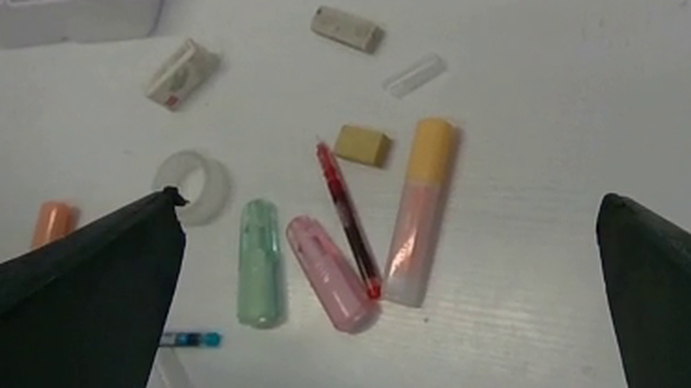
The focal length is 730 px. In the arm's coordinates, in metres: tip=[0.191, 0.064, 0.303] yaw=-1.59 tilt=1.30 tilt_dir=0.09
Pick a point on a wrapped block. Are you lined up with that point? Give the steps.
Wrapped block: pixel (181, 73)
Spot straight below the gripper: (602, 350)
Gap right in the image ≈ -0.289 m
Gap up in the image ≈ 0.208 m
Image right, in the arm's axes = (cos(yaw), sin(yaw)) = (cos(-1.59), sin(-1.59)) = (-0.019, -1.000)
Image up, in the arm's axes = (-sin(yaw), cos(yaw)) = (1.000, -0.019)
Move = gap right * image right + gap up * image up = -0.289 * (-0.019, -1.000) + 0.208 * (1.000, -0.019) = (0.213, 0.285) m
New position = tip + move = (0.191, 0.064) + (0.213, 0.285) = (0.404, 0.349) m
Distance to move = sqrt(0.213^2 + 0.285^2) = 0.356 m
Lined up (within 0.02 m)? 0.356 >= 0.02, so no
